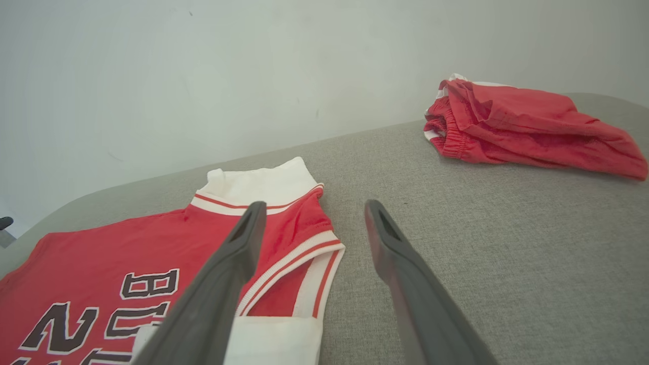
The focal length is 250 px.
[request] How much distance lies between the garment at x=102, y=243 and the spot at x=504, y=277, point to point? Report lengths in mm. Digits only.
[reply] 395
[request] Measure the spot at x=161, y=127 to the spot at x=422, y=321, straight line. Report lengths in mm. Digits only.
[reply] 681
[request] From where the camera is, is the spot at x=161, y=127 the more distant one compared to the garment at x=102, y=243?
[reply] Yes
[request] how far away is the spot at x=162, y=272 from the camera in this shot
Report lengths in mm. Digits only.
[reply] 221
